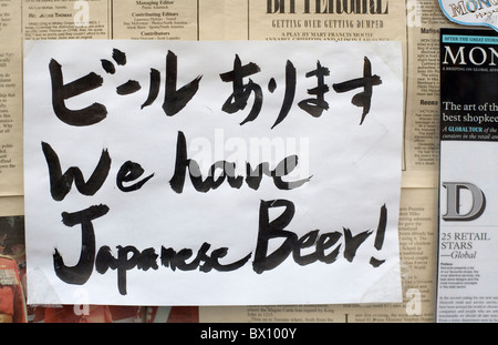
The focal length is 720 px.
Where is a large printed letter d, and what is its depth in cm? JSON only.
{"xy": [456, 202], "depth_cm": 57.1}
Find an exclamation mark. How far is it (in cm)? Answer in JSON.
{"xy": [380, 236], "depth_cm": 56.8}
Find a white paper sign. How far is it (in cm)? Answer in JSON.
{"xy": [214, 171], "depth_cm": 56.4}
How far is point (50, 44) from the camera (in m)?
0.562
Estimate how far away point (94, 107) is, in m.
0.562
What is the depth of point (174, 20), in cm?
56.4
